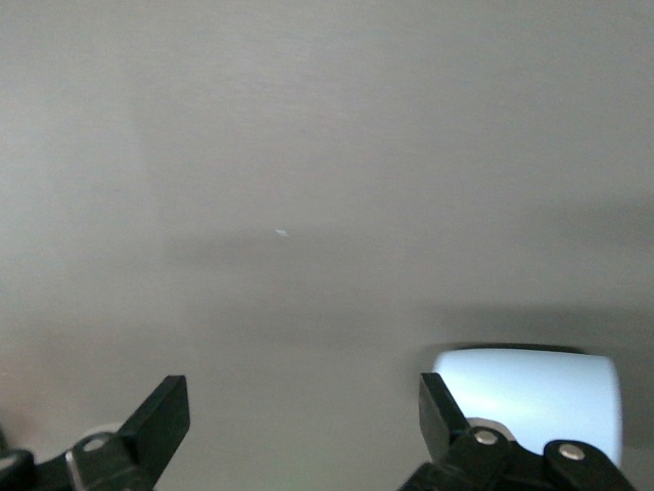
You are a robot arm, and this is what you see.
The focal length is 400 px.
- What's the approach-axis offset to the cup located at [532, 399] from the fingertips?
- 0.08 m forward.
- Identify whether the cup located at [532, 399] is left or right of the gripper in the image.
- My answer: right.
